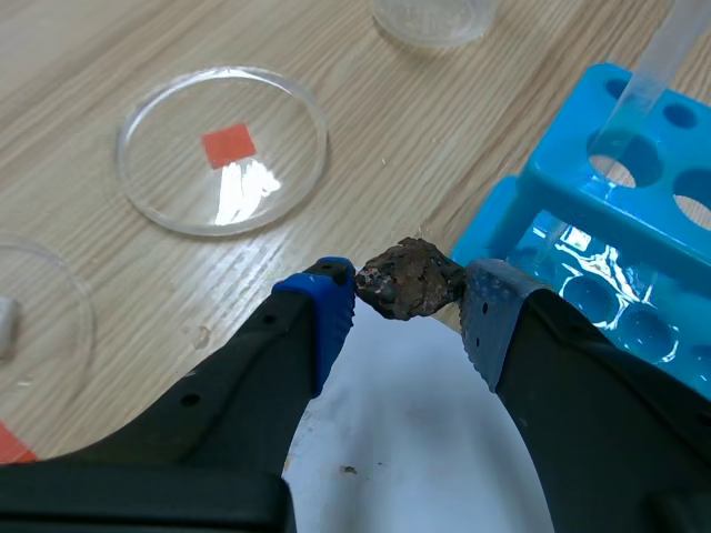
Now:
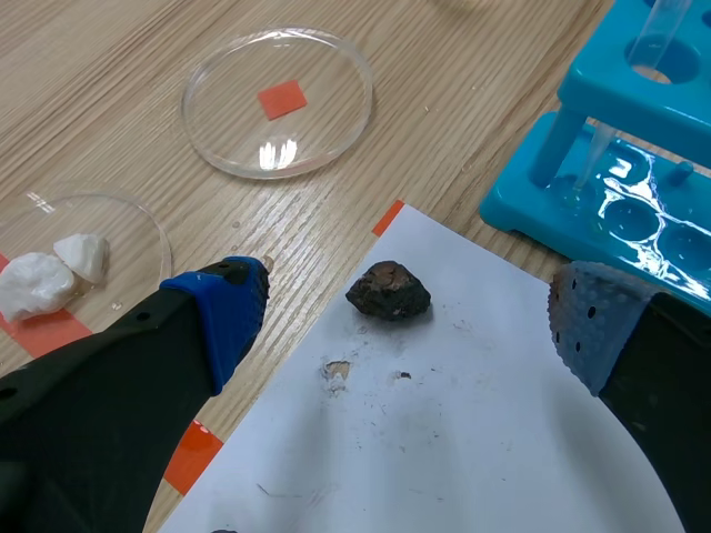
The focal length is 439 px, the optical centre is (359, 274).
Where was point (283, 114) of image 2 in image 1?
[229, 163]
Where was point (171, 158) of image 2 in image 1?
[101, 207]
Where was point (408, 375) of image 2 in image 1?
[353, 470]
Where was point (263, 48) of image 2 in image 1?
[209, 87]
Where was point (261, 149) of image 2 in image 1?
[202, 201]
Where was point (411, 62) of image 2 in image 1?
[369, 110]
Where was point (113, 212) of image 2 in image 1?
[29, 269]
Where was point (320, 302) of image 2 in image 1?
hidden
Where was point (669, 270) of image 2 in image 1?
hidden
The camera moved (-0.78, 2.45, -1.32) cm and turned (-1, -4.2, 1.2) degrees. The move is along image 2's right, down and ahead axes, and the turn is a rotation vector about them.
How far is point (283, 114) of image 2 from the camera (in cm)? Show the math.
Match in image 1: (229, 163)
Lens distortion: small
Without the rotation = (229, 163) rotated by (1, 4.2, -1.2) degrees = (260, 159)
Parallax in y = 159 − 114 = 45 px
Pixels from centre = 159 − 274 = -115 px
Depth = (focal length × move down − pixels from centre × move ahead) ÷ parallax = (439 × 2.45 − (-115) × (-1.32)) ÷ 45 = (1075.55 − 151.8) ÷ 45 = 923.75 ÷ 45 = 20.5 cm
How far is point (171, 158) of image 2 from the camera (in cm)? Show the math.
Match in image 1: (101, 207)
Lens distortion: small
Without the rotation = (101, 207) rotated by (1, 4.2, -1.2) degrees = (141, 207)
Parallax in y = 207 − 158 = 49 px
Pixels from centre = 207 − 274 = -67 px
Depth = (focal length × move down − pixels from centre × move ahead) ÷ parallax = (439 × 2.45 − (-67) × (-1.32)) ÷ 49 = (1075.55 − 88.44) ÷ 49 = 987.11 ÷ 49 = 20.1 cm
